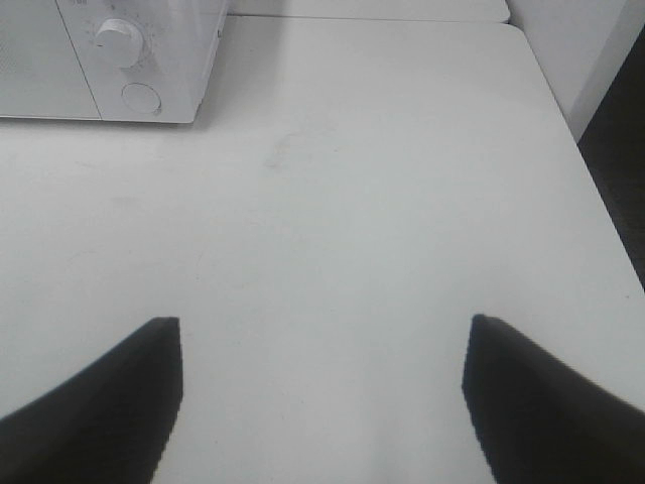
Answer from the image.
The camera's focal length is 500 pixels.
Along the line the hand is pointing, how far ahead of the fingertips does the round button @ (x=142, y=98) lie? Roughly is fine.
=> Something like 40 cm.
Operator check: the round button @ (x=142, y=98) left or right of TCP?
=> The answer is left.
